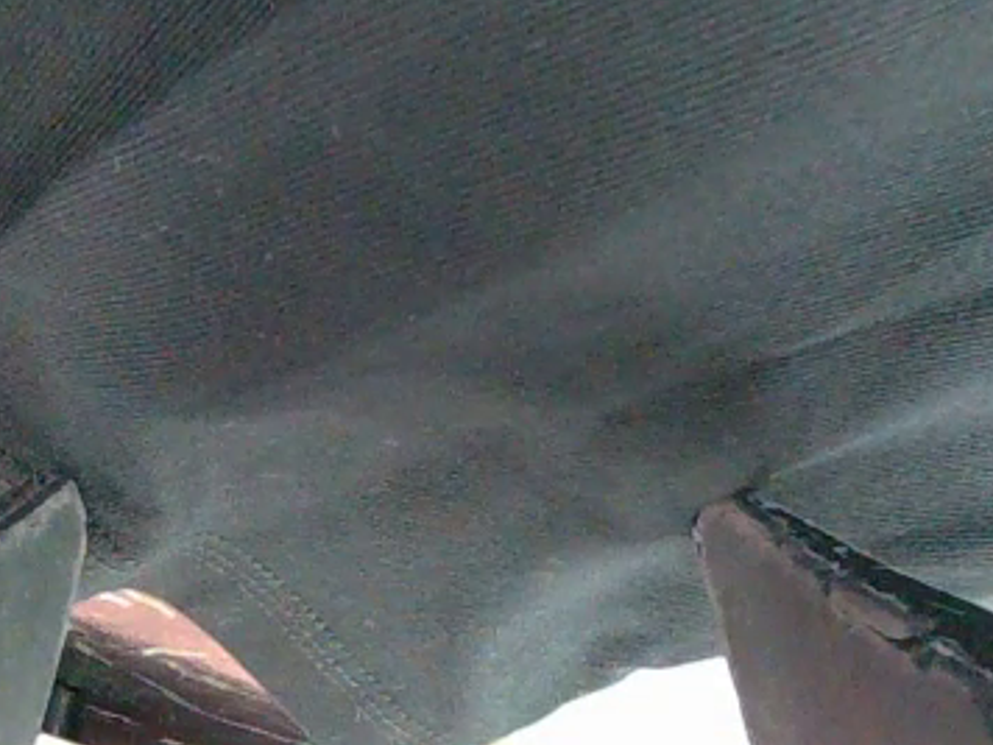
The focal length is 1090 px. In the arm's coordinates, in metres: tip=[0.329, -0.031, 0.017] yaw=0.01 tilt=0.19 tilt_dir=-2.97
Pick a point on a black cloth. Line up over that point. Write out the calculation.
Black cloth: at (417, 135)
Going straight down, the gripper lands at: (392, 503)
Gap right in the image ≈ 0.002 m
Gap up in the image ≈ 0.062 m
Image right, in the arm's axes = (cos(yaw), sin(yaw)) = (cos(0.01), sin(0.01)) = (1.000, 0.010)
Image up, in the arm's axes = (-sin(yaw), cos(yaw)) = (-0.010, 1.000)
Move = gap right * image right + gap up * image up = 0.002 * (1.000, 0.010) + 0.062 * (-0.010, 1.000) = (0.001, 0.062) m
Target = tip + move = (0.329, -0.031) + (0.001, 0.062) = (0.330, 0.031) m
Distance to move = sqrt(0.001^2 + 0.062^2) = 0.062 m
Lined up already (within 0.02 m)? 0.062 >= 0.02, so no
